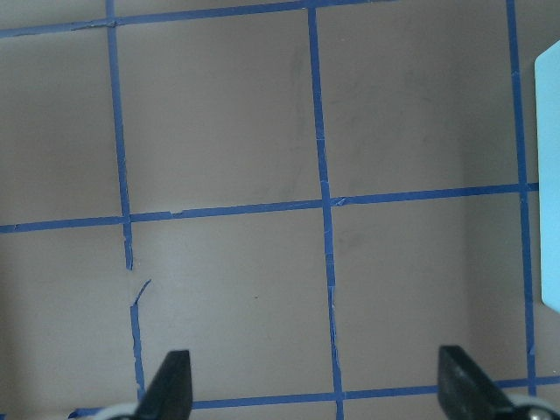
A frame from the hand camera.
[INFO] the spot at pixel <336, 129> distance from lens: 491 mm
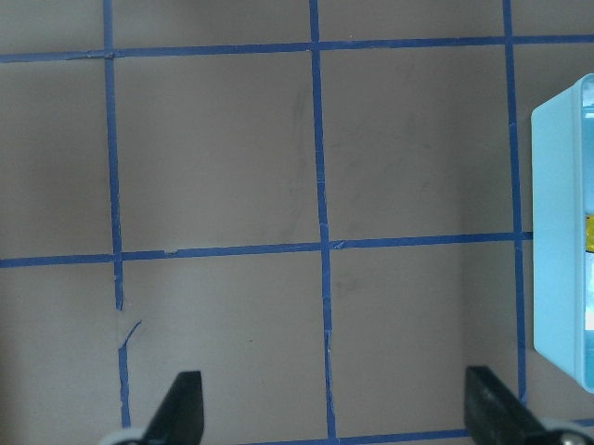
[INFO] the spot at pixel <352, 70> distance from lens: 516 mm
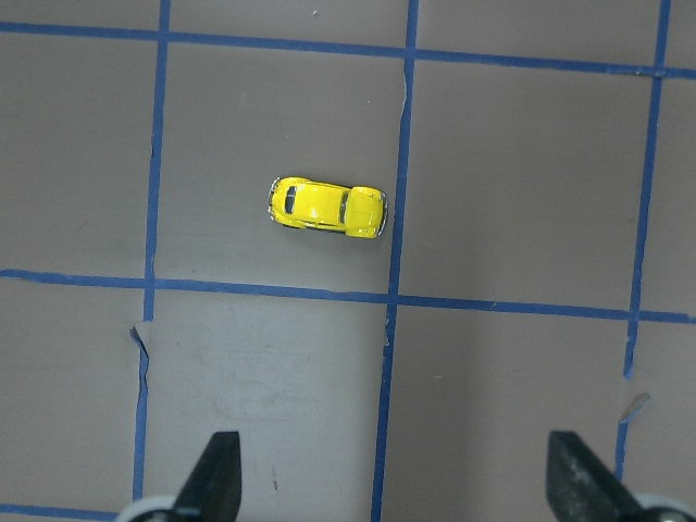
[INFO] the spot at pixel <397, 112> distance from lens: 503 mm
